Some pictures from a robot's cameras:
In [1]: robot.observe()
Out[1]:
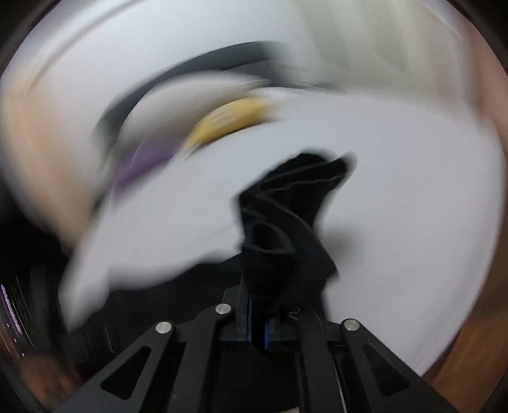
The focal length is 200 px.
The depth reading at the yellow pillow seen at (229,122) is 0.705 m.
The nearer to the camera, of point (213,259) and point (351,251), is point (351,251).
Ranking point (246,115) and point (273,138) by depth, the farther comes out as point (246,115).
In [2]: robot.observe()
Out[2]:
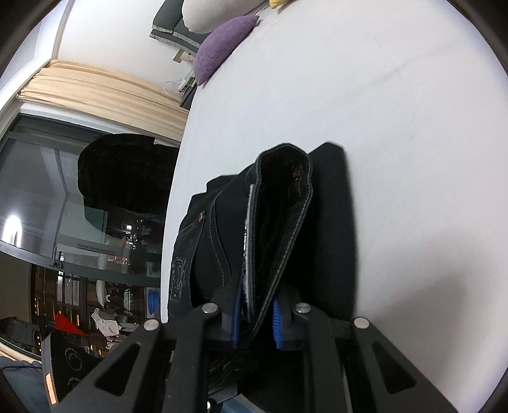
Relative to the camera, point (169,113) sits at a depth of 1.497 m.
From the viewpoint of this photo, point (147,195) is 1.123 m away.
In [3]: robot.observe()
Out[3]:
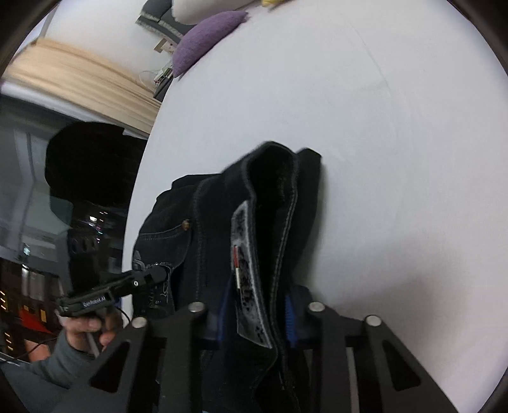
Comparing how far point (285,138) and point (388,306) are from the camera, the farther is point (285,138).
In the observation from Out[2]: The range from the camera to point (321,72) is 0.144 m.
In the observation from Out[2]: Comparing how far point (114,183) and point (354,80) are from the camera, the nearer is point (354,80).
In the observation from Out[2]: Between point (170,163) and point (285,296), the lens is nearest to point (285,296).
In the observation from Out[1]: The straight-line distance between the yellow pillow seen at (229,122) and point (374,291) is 0.752 m.
